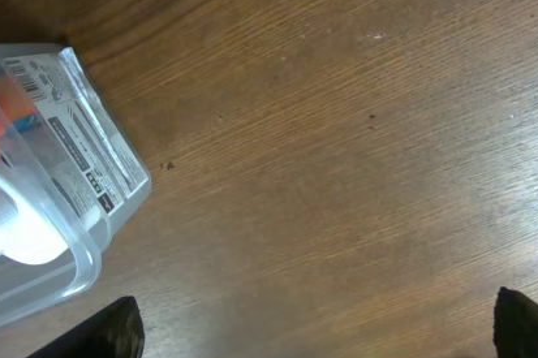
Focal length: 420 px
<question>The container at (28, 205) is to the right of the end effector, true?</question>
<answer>nope</answer>
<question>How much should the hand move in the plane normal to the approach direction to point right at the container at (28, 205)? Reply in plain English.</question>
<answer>Aligning the claw with the container at (28, 205) in gripper coordinates takes 120 millimetres left and 21 millimetres down.</answer>
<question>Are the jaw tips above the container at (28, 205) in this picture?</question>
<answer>Nope.</answer>
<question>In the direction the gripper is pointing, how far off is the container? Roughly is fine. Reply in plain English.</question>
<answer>The approach-axis offset between the TCP and the container is 87 millimetres.</answer>
